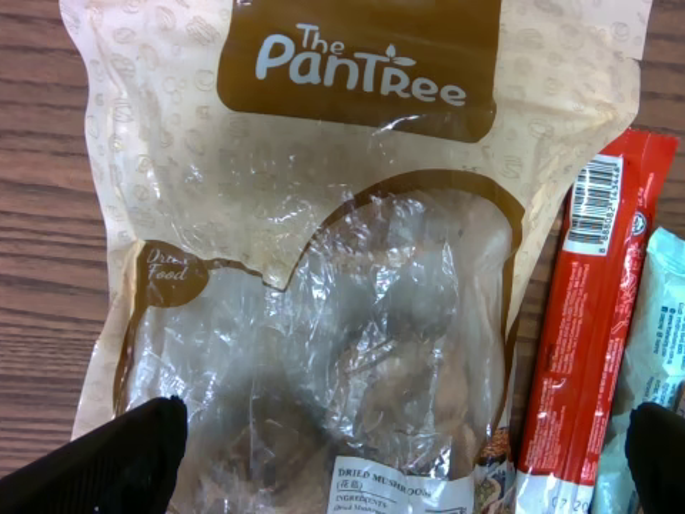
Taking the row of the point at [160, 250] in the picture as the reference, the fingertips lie below it.
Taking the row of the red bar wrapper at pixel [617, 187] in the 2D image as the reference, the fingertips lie below it.
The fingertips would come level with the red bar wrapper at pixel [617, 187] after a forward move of 7 centimeters.
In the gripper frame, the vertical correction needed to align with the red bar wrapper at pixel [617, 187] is 3 centimeters up.
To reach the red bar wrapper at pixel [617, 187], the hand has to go right.
